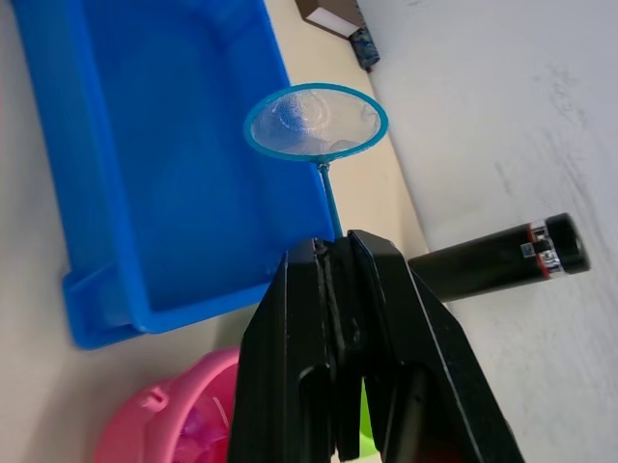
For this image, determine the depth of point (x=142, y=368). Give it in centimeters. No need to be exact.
22 centimetres
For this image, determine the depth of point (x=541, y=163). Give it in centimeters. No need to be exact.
56 centimetres
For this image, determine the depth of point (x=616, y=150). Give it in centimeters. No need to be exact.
50 centimetres
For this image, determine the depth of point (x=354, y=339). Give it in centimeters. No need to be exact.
6 centimetres
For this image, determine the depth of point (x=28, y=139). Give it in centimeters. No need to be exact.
23 centimetres
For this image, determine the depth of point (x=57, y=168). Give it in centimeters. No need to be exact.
22 centimetres
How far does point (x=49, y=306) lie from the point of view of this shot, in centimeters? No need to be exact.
21 centimetres
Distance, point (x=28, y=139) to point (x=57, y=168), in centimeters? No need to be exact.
3 centimetres
